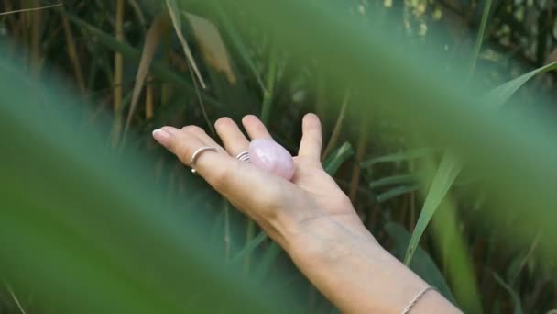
the pink crystal egg at (271, 158) → the spot at pixel (144, 214) length: 39.3 centimeters
closest to lens, the spot at pixel (124, 266) or the pink crystal egg at (271, 158): the spot at pixel (124, 266)
range to the spot at pixel (90, 249): 36.7 centimeters
lens-to-spot at pixel (18, 140) distance: 37.3 centimeters
the spot at pixel (144, 214) depth: 37.5 centimeters
direct distance the spot at pixel (18, 140)–the spot at pixel (124, 266): 5.9 centimeters
